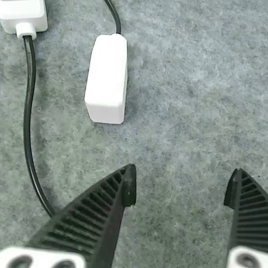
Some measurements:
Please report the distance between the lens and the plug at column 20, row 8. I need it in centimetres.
16.9

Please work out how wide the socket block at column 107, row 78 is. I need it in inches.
0.9

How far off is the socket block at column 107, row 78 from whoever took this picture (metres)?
0.153

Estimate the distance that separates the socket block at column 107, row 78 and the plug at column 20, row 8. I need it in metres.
0.078

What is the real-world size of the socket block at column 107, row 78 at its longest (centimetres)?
5.6

